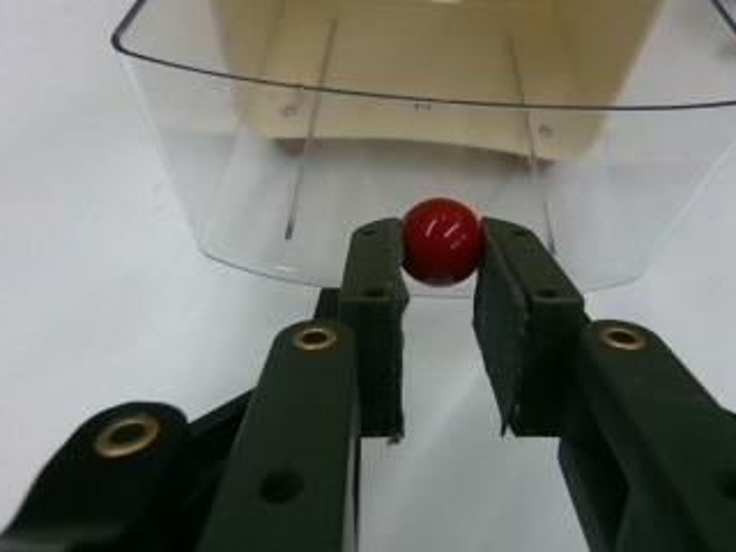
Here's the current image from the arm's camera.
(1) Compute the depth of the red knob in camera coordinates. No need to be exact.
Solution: Approx. 0.11 meters
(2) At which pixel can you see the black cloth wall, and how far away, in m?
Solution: I can't find the black cloth wall in this picture.
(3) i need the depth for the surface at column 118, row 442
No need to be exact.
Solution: Approx. 0.06 meters
